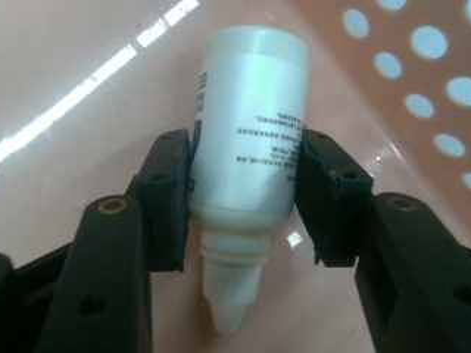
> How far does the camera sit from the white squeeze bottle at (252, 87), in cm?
8.1
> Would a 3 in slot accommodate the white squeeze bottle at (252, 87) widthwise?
yes
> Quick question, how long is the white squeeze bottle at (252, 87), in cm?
8.6
